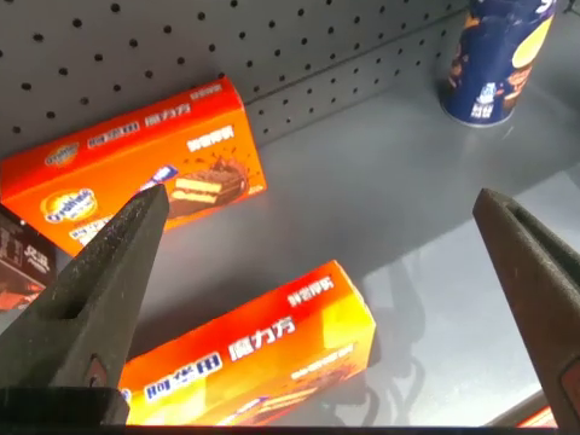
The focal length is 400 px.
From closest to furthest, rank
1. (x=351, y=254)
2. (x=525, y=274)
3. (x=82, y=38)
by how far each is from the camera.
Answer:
(x=525, y=274), (x=82, y=38), (x=351, y=254)

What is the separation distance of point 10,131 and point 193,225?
0.148 m

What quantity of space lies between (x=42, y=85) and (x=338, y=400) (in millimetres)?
283

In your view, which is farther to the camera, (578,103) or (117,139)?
(578,103)

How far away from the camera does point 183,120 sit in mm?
275

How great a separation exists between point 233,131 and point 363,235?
131 millimetres

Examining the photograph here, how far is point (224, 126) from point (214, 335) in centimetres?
15.4

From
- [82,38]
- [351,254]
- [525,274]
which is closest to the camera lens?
[525,274]

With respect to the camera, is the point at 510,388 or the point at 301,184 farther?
the point at 301,184

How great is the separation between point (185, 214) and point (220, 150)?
73mm

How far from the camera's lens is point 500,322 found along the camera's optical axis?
0.279 meters

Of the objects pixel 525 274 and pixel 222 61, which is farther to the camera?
pixel 222 61

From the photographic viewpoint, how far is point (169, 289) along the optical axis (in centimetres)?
31.6

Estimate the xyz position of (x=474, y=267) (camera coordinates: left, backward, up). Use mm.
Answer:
(-141, -302, -38)

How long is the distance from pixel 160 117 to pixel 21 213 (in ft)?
0.377

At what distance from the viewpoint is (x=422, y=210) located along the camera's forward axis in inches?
13.06

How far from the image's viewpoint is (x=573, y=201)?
0.328 metres

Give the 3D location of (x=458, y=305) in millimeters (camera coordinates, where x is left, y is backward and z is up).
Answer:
(-123, -287, -64)

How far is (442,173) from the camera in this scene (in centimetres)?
35.1

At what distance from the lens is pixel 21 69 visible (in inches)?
9.66

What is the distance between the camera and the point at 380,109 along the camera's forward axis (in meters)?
0.398

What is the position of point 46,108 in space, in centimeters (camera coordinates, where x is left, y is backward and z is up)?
(16.5, -27.0, 7.4)

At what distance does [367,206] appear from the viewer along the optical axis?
0.339m
